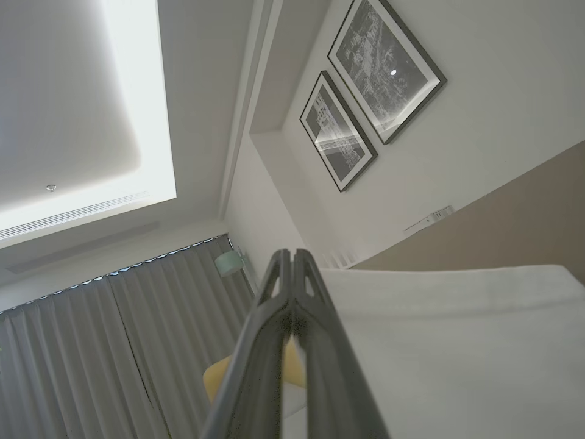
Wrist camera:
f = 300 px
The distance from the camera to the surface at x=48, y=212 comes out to 270 cm.
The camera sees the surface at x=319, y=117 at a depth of 196 cm.
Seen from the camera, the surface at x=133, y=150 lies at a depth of 253 cm.
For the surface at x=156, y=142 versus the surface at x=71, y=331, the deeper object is the surface at x=71, y=331.
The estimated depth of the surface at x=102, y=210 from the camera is 290 cm.
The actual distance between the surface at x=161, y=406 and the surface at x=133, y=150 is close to 266 cm.
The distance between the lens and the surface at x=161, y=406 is 306 cm.
